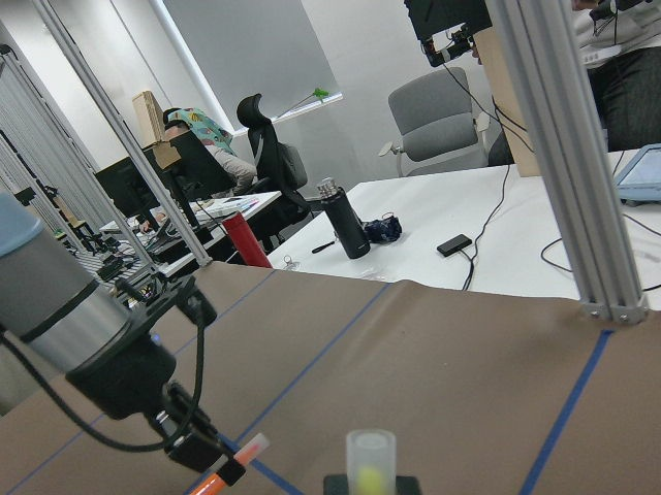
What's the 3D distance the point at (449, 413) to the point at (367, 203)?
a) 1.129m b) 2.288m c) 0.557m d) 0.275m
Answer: a
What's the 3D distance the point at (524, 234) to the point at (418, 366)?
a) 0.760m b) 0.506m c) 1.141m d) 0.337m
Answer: b
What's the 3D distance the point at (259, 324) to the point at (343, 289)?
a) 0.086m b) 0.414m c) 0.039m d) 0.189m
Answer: d
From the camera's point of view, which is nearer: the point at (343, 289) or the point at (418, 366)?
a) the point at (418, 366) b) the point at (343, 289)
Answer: a
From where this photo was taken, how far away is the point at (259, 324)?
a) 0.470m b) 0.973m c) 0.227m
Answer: b
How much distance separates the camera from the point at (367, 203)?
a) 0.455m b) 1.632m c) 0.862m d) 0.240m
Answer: b
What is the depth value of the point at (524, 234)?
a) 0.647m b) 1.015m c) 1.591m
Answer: b
